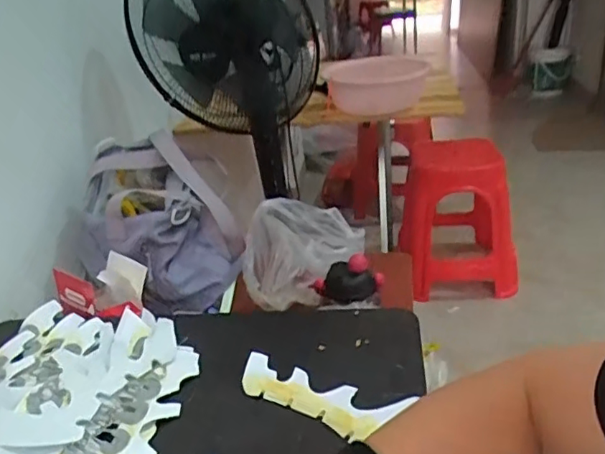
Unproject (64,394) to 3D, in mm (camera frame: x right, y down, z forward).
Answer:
(-257, 180, 608)

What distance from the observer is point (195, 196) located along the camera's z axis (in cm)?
95.8

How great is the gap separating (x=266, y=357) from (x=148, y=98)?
0.829 meters

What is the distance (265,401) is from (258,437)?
2.10 inches

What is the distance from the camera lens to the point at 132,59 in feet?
4.043

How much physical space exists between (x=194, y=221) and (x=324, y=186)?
5.339 ft

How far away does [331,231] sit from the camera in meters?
1.079

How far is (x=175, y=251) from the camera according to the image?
3.032ft

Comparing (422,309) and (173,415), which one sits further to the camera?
(422,309)

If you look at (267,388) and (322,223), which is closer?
(267,388)

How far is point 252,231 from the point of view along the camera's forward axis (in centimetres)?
106.7

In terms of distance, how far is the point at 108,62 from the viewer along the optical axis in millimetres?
1227

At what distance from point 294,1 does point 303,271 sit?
1.590 ft

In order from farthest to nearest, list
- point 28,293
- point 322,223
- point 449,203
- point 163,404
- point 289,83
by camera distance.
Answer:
point 449,203
point 289,83
point 322,223
point 28,293
point 163,404

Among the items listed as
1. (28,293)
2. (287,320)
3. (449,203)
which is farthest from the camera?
(449,203)

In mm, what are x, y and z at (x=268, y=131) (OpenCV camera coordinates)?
(-78, -220, 1304)

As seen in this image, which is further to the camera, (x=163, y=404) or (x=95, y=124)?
(x=95, y=124)

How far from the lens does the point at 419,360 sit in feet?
2.005

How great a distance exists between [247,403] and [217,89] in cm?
76.7

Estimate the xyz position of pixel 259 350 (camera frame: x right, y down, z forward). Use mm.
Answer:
(-51, 147, 667)

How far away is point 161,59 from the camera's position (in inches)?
47.43

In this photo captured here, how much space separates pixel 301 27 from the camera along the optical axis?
3.432 ft

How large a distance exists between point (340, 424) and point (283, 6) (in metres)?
0.780
